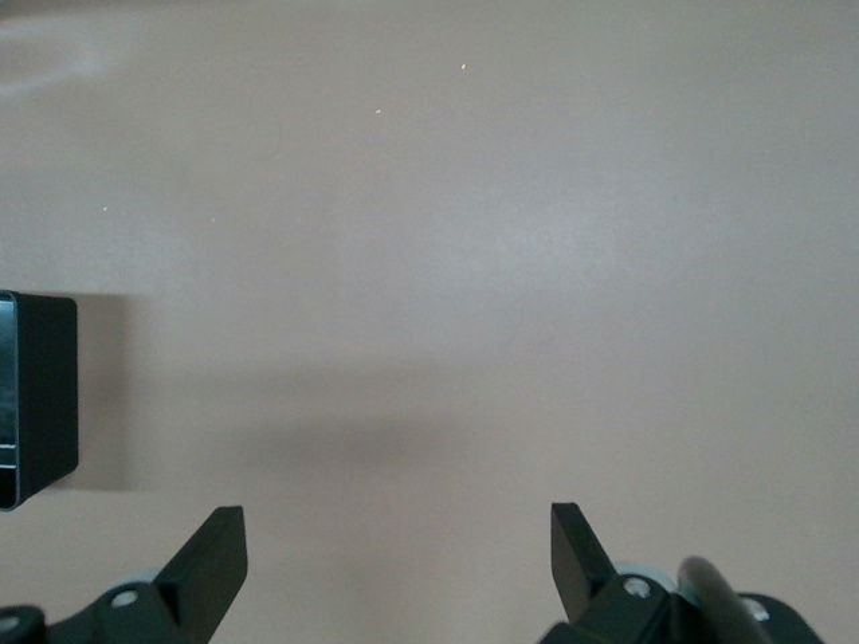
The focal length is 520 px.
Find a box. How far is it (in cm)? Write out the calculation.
Pixel: (38, 396)
Opposite edges: (39, 295), (39, 491)
Apparent size = 491 - 295 = 196 px
Actual size ≈ 22.5 cm
Depth = focal length × actual size / apparent size = 520 × 22.5 / 196 = 59.7 cm
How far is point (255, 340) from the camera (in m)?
0.642
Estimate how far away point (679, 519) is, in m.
0.629
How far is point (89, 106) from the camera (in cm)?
63.3
